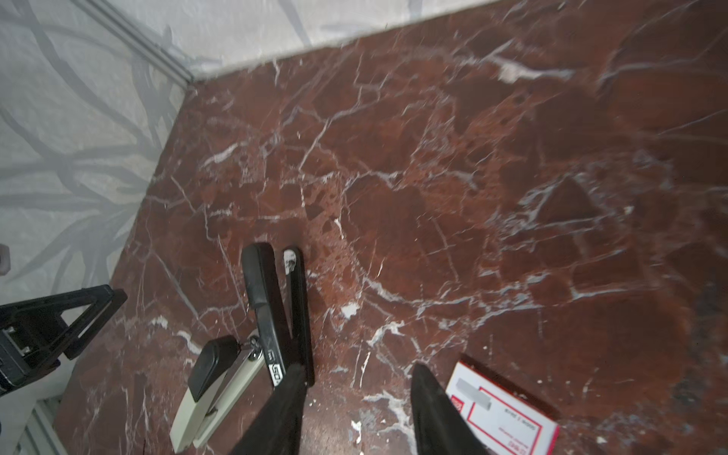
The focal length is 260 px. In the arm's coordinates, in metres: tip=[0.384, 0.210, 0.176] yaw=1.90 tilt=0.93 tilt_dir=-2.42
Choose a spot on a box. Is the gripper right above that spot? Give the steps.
Box: at (512, 429)
Going straight down, the gripper lands at: (434, 350)
Error right in the image ≈ 0.051 m
Error up in the image ≈ -0.048 m
Image right, in the arm's axes = (cos(yaw), sin(yaw)) = (cos(1.90), sin(1.90)) = (-0.323, 0.946)
Image up, in the arm's axes = (-sin(yaw), cos(yaw)) = (-0.946, -0.323)
Move = error right × image right + error up × image up = 0.051 × (-0.323, 0.946) + (-0.048) × (-0.946, -0.323) = (0.029, 0.064) m
Target = tip + move = (0.384, 0.210) + (0.029, 0.064) = (0.413, 0.274) m
Length of the move = √(0.029² + 0.064²) = 0.070 m
Lined up (within 0.02 m)? 0.070 ≥ 0.02, so no
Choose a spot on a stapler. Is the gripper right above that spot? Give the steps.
Stapler: at (228, 364)
Going straight down, the gripper lands at: (434, 350)
Error right in the image ≈ -0.203 m
Error up in the image ≈ -0.012 m
Image right, in the arm's axes = (cos(yaw), sin(yaw)) = (cos(1.90), sin(1.90)) = (-0.323, 0.946)
Image up, in the arm's axes = (-sin(yaw), cos(yaw)) = (-0.946, -0.323)
Move = error right × image right + error up × image up = -0.203 × (-0.323, 0.946) + (-0.012) × (-0.946, -0.323) = (0.077, -0.188) m
Target = tip + move = (0.384, 0.210) + (0.077, -0.188) = (0.461, 0.022) m
Length of the move = √(0.077² + (-0.188)²) = 0.203 m
Lined up (within 0.02 m)? 0.203 ≥ 0.02, so no
